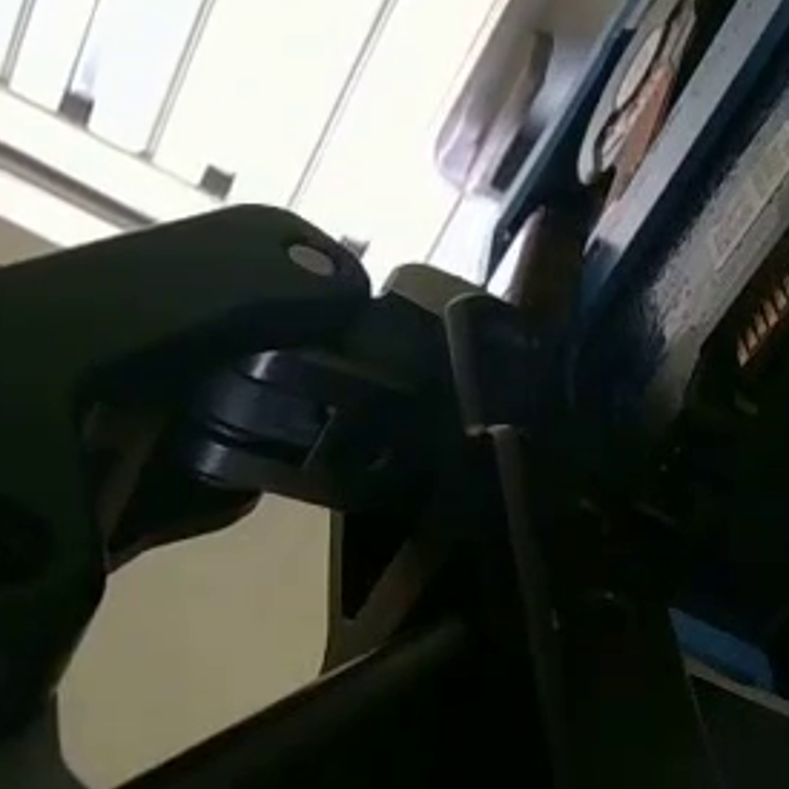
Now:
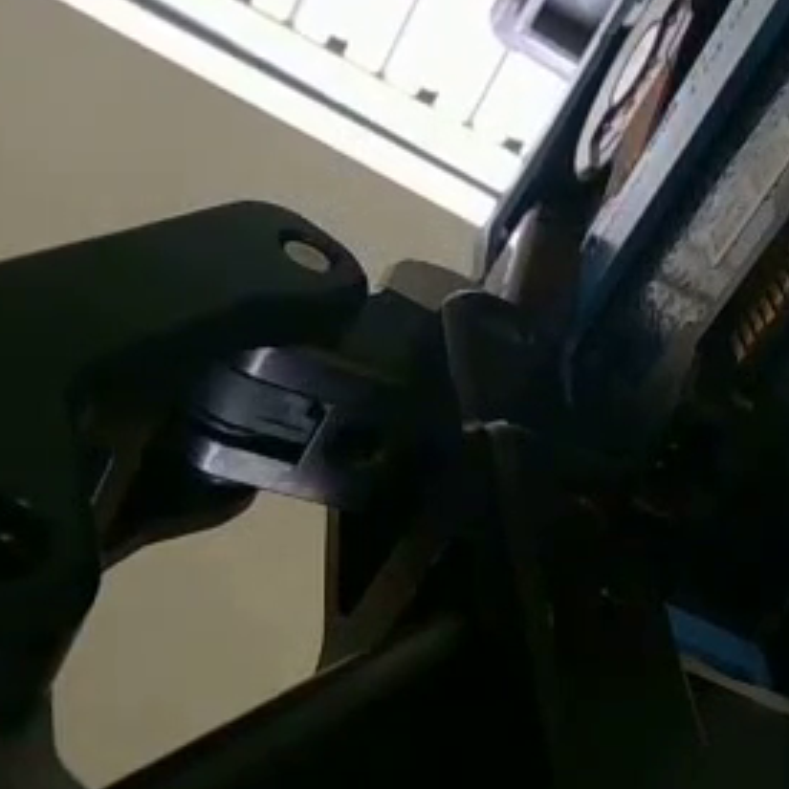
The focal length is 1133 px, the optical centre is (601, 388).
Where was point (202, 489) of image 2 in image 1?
on the gripper
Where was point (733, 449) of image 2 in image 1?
moved
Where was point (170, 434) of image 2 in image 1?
on the gripper
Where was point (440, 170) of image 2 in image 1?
hidden
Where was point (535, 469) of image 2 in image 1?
on the gripper
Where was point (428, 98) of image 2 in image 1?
hidden
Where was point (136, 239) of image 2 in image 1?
on the gripper
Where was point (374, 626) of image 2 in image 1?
on the gripper
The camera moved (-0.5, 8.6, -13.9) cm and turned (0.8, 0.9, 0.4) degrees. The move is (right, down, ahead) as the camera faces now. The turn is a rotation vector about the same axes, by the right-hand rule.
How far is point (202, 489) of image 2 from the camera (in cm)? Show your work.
In image 1: it moves with the camera, so can't triangulate
Depth ~ 9.9 cm
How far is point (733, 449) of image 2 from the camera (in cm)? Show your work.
In image 1: it moved, so can't triangulate
Depth ~ 10.6 cm
